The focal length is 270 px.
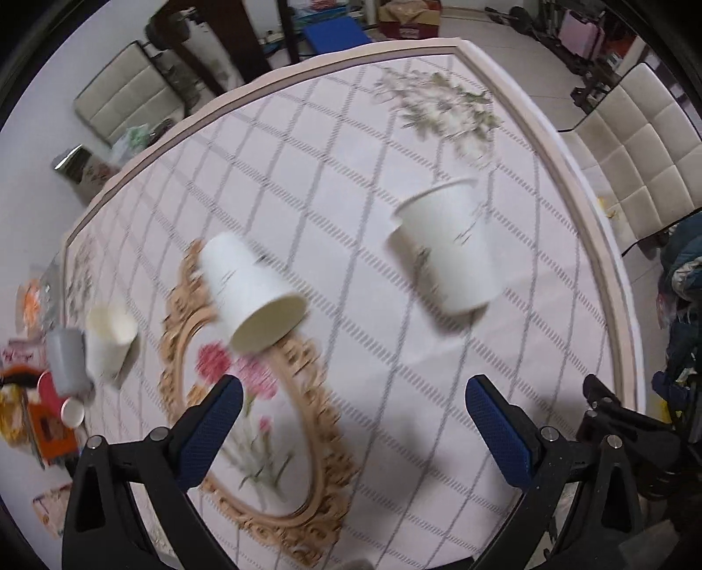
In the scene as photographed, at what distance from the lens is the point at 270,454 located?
22.8cm

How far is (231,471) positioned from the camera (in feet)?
0.756

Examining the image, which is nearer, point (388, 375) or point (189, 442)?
point (189, 442)

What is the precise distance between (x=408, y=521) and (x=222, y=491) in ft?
0.695

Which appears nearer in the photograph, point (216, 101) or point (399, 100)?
point (399, 100)

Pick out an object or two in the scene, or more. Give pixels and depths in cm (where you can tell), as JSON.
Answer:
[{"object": "grey cup", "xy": [66, 366]}, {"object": "padded cream chair", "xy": [645, 162]}, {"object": "table", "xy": [306, 184], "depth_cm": 25.5}, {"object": "red cup", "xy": [59, 399]}]

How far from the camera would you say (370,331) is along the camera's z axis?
23.2 centimetres

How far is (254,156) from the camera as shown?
0.883ft

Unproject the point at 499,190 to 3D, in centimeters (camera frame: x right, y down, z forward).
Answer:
(15.0, -11.0, 23.1)

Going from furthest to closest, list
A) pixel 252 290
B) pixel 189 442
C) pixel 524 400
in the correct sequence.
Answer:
1. pixel 524 400
2. pixel 252 290
3. pixel 189 442

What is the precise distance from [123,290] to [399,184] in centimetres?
38.3

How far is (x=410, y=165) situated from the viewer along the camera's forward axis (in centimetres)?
24.5

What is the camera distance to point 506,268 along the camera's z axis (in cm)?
22.3

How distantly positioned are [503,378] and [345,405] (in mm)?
147

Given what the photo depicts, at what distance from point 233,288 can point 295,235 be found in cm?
9.2

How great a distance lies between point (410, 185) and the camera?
24.3 cm

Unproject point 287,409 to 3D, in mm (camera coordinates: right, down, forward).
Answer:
(-61, 105, 232)

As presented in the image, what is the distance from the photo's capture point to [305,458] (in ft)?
0.734
